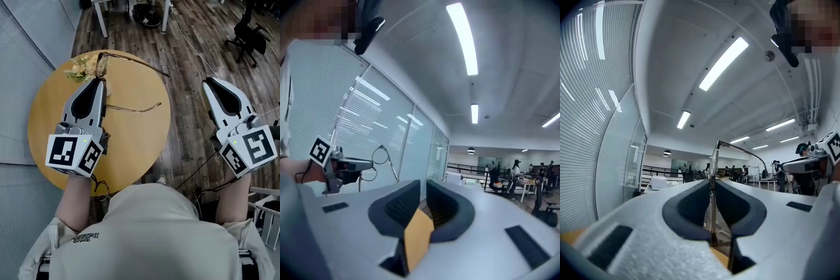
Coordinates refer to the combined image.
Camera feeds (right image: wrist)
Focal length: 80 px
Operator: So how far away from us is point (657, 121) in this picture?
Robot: Roughly 4.148 meters.
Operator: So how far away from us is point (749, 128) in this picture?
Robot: Roughly 4.430 meters.
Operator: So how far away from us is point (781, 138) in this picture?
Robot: Roughly 4.235 meters.
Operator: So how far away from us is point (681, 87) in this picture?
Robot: Roughly 2.455 meters.
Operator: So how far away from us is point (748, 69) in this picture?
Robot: Roughly 1.644 meters.
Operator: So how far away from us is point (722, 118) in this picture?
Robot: Roughly 3.965 meters.
